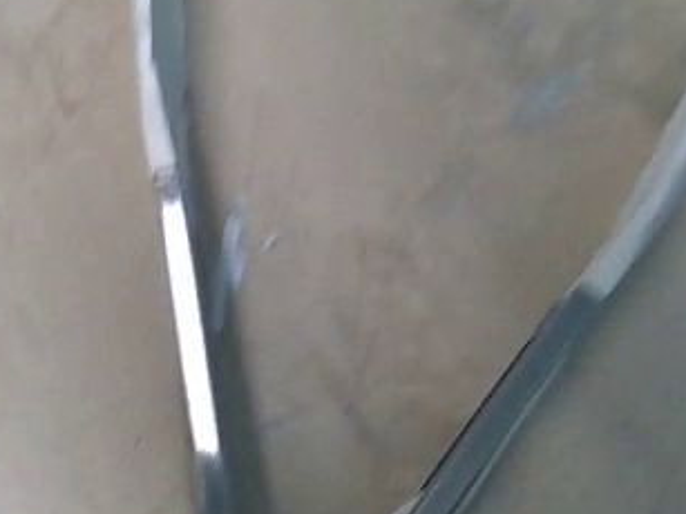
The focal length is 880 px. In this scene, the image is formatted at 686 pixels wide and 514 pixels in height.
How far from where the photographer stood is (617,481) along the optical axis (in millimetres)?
240

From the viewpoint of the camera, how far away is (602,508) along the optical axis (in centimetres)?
23.7

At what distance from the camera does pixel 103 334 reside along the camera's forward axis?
0.219 meters

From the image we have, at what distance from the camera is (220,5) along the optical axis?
249 mm

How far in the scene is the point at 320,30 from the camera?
0.254m

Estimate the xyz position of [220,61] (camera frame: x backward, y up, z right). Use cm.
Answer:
(-24.5, 5.5, -3.5)

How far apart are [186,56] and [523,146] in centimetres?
9.9

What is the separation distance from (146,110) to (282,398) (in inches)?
3.36

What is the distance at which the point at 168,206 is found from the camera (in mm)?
229

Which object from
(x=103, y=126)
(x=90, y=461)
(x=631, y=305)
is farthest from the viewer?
(x=631, y=305)

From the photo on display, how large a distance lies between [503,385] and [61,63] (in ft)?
0.484

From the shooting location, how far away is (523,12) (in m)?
0.270

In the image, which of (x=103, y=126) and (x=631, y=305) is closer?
(x=103, y=126)

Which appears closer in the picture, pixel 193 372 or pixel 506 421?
pixel 193 372

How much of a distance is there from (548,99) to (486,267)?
55 mm

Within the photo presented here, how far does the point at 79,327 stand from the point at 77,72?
71mm

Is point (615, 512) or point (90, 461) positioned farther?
point (615, 512)

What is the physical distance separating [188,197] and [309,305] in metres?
0.043

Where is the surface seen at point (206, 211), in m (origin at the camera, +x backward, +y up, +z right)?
(-0.233, 0.012, -0.037)

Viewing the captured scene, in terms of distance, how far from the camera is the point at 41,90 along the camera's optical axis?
0.231m

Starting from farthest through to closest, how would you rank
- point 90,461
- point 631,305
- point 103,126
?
point 631,305
point 103,126
point 90,461

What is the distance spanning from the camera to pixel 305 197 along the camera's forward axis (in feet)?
0.789

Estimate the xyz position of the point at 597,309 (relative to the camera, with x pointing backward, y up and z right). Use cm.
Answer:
(-24.9, -1.5, 6.8)
